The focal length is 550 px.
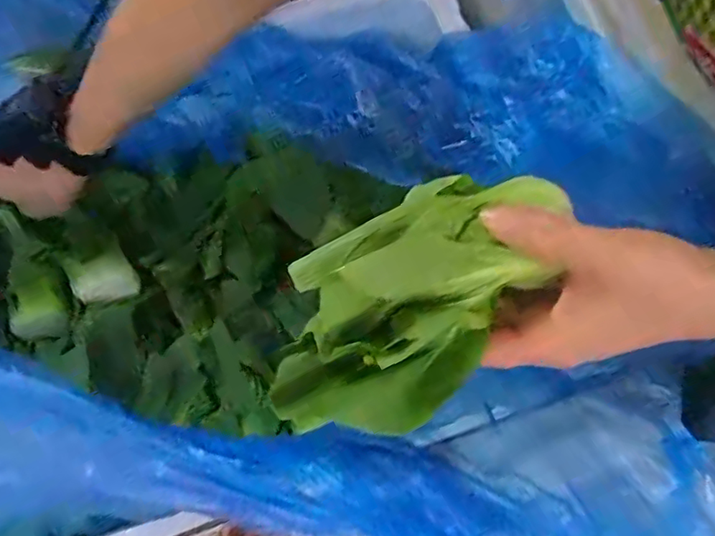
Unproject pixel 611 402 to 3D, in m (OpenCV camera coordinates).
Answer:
(0.133, 0.071, 0.290)

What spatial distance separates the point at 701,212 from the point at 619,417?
14.5 cm

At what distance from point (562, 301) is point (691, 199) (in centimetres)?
15.8

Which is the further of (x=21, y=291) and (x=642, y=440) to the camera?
(x=21, y=291)

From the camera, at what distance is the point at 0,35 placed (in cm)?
44.3

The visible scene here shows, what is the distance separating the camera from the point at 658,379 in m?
0.29

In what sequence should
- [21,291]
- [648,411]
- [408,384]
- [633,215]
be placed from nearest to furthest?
1. [408,384]
2. [648,411]
3. [633,215]
4. [21,291]

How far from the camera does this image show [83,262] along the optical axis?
0.55 m

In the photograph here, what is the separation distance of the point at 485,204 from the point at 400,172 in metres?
0.23

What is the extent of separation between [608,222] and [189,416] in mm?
393

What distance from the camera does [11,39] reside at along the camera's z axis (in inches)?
17.64

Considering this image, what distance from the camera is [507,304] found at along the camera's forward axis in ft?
0.89

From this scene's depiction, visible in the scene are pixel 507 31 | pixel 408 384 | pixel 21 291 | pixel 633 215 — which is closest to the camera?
pixel 408 384

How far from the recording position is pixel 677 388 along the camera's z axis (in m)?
0.29

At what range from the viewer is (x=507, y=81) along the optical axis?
1.521 feet

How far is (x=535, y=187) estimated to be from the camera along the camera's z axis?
27.1 centimetres

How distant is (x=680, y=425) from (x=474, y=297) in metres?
0.13

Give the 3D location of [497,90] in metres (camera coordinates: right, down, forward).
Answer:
(0.118, -0.150, 0.465)

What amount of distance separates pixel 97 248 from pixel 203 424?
20.5cm

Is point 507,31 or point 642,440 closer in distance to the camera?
point 642,440

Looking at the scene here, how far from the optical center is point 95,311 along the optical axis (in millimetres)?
554

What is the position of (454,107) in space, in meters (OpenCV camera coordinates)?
(0.085, -0.141, 0.485)

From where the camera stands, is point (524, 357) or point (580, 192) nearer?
point (524, 357)
